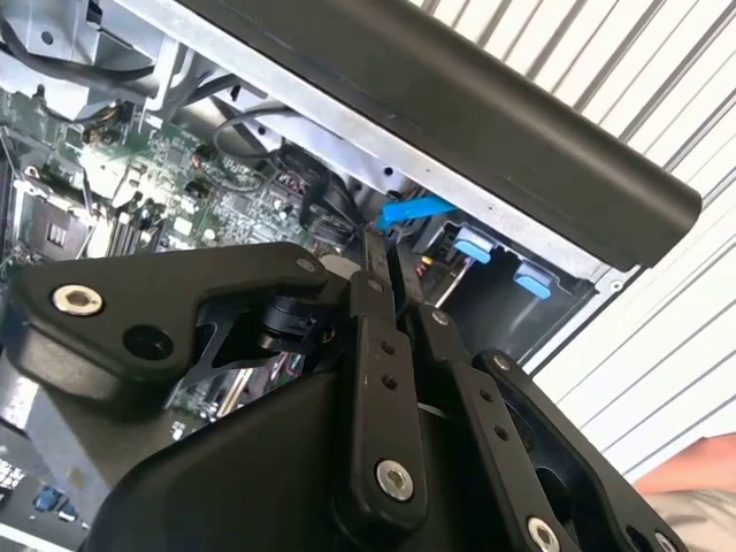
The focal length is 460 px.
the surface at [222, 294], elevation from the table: 0.254 metres
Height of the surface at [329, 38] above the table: 0.155 metres
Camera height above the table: 0.325 metres
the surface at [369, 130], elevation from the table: 0.156 metres
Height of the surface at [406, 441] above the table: 0.275 metres
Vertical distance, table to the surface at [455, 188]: 0.158 metres
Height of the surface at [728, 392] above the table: 0.000 metres
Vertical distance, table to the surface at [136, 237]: 0.018 metres
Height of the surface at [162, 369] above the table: 0.277 metres
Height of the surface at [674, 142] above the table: 0.000 metres
